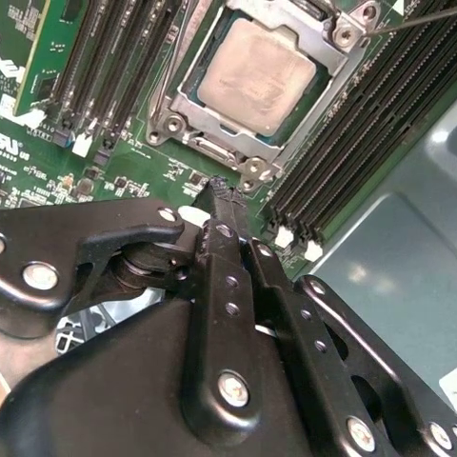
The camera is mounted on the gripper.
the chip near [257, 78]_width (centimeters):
4.3
